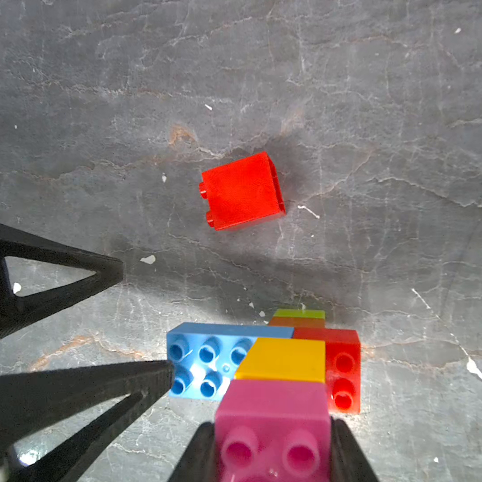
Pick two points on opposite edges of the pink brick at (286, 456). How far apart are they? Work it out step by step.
Physical size ≈ 2.9 cm
Edges: (219, 456), (329, 457)
Size in pixels = sqrt((329 - 219)^2 + (457 - 456)^2) = 110 px
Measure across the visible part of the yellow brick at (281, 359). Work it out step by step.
Physical size ≈ 3.0 cm
Edges: (244, 358), (325, 361)
Size in pixels = sqrt((325 - 244)^2 + (361 - 358)^2) = 81 px
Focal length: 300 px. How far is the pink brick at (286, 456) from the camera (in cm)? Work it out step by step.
Depth = focal length * physical size / size in pixels = 300 * 2.9 / 110 = 7.9 cm
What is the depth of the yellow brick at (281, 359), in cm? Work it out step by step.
Depth = focal length * physical size / size in pixels = 300 * 3.0 / 81 = 11.1 cm
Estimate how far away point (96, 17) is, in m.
0.20
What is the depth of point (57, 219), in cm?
22.2
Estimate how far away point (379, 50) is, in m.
0.17
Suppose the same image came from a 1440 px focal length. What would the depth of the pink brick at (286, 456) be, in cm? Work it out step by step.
Depth = focal length * physical size / size in pixels = 1440 * 2.9 / 110 = 38.0 cm
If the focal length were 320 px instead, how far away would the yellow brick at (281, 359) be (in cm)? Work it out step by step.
Depth = focal length * physical size / size in pixels = 320 * 3.0 / 81 = 11.9 cm
